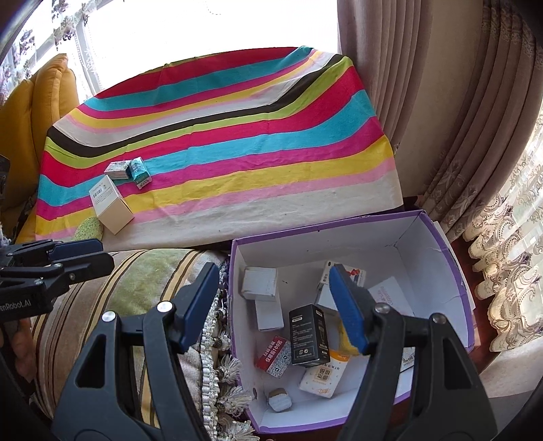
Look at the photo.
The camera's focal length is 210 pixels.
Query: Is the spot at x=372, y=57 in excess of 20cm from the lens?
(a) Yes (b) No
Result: a
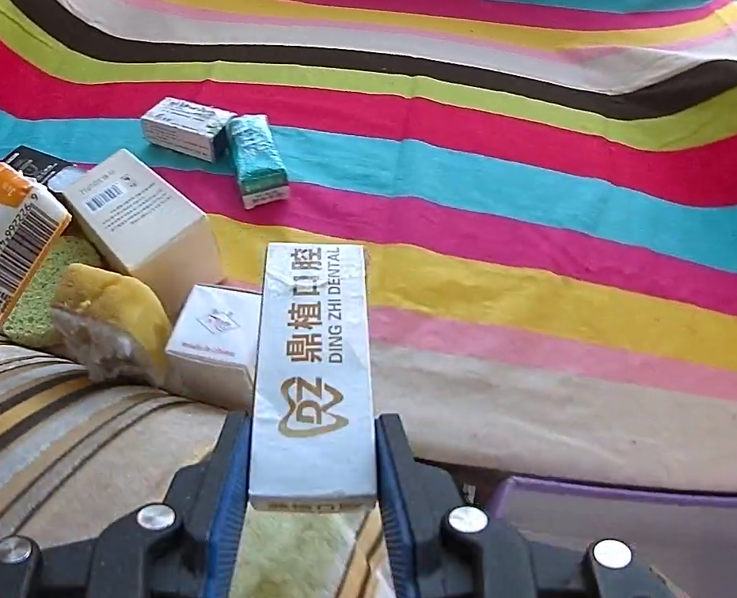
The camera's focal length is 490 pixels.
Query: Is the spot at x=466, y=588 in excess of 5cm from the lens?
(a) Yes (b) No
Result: a
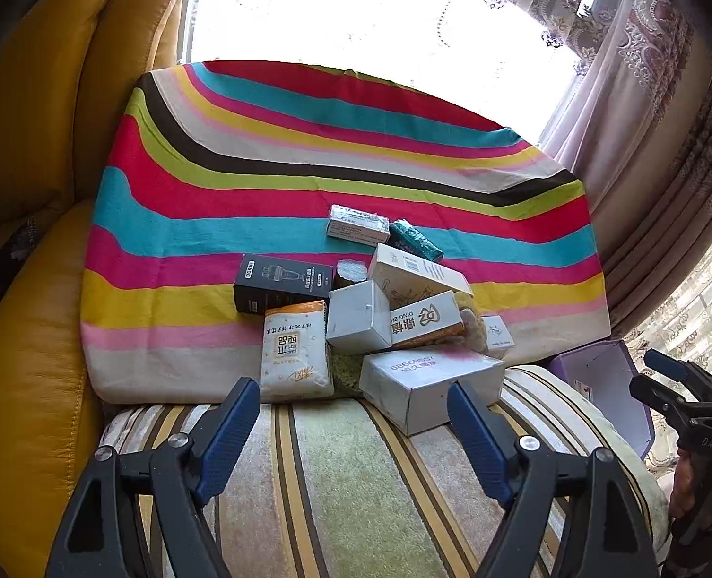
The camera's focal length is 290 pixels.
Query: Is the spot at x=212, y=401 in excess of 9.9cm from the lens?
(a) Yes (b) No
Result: a
